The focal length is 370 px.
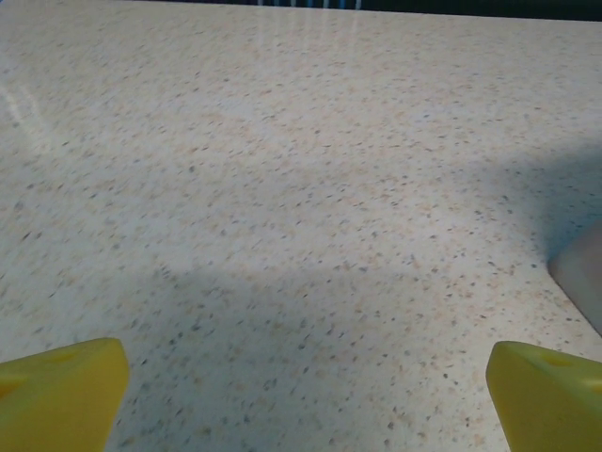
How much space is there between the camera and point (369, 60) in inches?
13.32

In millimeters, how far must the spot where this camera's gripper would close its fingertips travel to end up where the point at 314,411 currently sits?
84

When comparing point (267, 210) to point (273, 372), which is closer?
point (273, 372)

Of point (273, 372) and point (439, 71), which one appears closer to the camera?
point (273, 372)

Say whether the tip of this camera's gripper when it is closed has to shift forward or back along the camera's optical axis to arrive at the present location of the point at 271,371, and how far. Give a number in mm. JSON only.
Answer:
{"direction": "forward", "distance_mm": 78}

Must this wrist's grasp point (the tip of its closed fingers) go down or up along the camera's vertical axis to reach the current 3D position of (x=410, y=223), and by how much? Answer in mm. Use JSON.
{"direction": "up", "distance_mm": 35}

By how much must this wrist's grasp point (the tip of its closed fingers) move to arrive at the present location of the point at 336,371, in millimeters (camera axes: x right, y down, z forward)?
(15, 35, 80)

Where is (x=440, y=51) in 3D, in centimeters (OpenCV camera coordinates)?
(13.7, -17.1, 35.6)

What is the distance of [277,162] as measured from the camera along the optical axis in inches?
9.93

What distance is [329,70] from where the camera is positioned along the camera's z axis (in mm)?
325

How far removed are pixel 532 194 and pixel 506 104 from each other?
103 mm

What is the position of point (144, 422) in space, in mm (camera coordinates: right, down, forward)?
(-67, 84, 156)

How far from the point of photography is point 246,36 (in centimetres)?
35.3

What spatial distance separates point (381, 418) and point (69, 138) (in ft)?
0.868

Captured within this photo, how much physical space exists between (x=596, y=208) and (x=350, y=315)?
19.1cm

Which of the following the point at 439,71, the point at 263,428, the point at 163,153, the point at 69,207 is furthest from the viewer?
the point at 439,71

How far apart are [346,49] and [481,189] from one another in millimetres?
192

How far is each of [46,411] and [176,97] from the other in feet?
0.874

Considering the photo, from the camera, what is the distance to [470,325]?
7.47 inches

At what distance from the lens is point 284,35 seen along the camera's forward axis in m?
0.357

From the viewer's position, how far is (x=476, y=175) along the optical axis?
256mm

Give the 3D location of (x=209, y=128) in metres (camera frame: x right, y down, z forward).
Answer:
(-0.068, -0.071, 0.270)

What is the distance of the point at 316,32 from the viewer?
1.195 ft

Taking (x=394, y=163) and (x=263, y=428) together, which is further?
(x=394, y=163)

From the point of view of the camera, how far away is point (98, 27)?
13.68 inches

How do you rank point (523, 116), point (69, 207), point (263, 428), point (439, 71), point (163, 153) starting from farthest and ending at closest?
point (439, 71), point (523, 116), point (163, 153), point (69, 207), point (263, 428)

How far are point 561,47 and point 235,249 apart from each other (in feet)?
1.315
